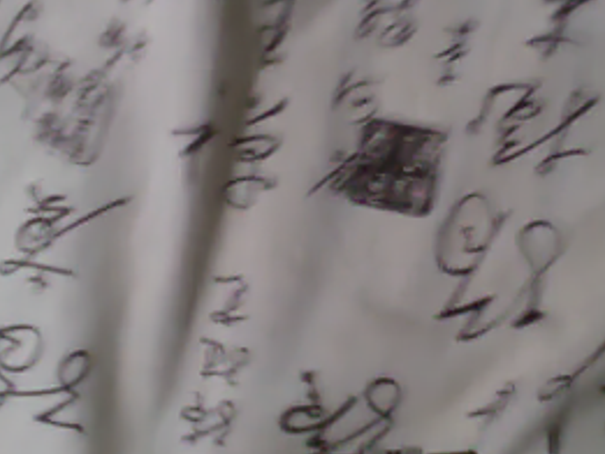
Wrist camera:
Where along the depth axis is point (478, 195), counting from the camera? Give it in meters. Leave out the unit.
0.354
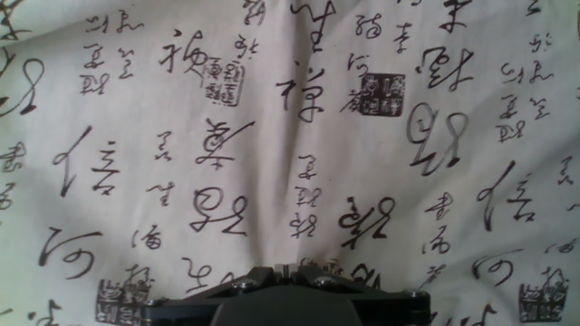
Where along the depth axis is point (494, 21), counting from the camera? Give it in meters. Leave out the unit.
0.303
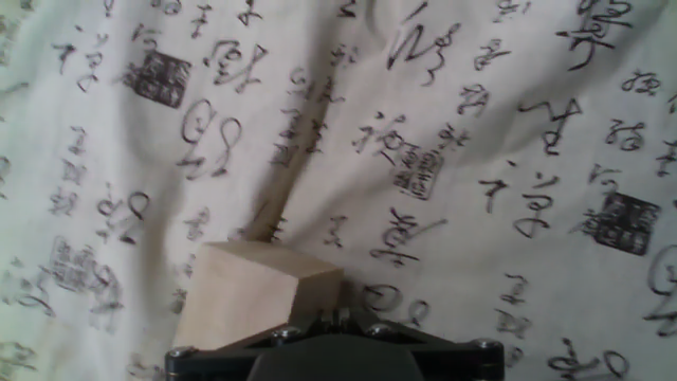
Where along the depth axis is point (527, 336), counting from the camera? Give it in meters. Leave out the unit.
0.273
